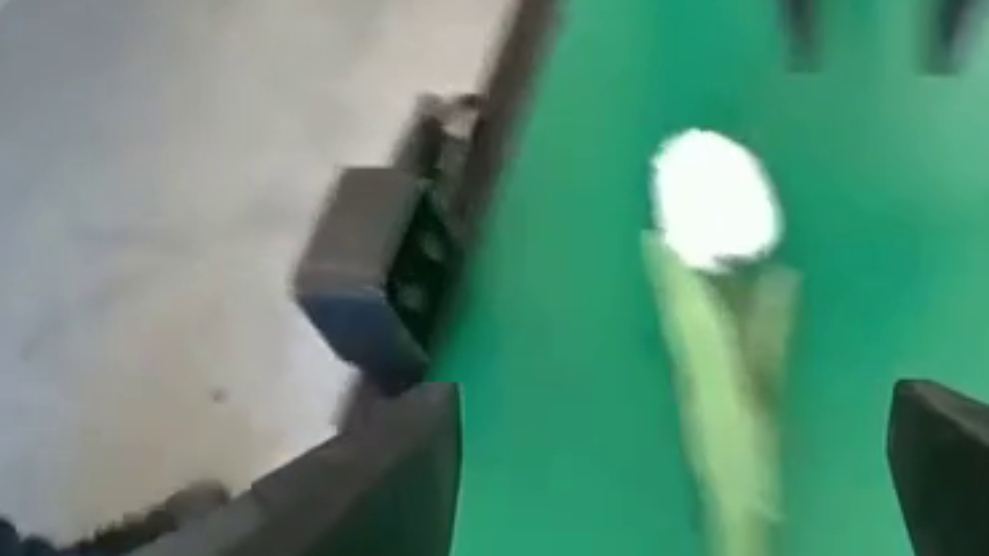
When a scanner sweeps this picture from top to bottom, does it reach the stem @ 728,434 later than the bud @ 715,196?
A) no B) yes
Answer:
B) yes
Because of the bud @ 715,196, which side of the frame is the risky lane, right or left?
A) left B) right
Answer:
B) right
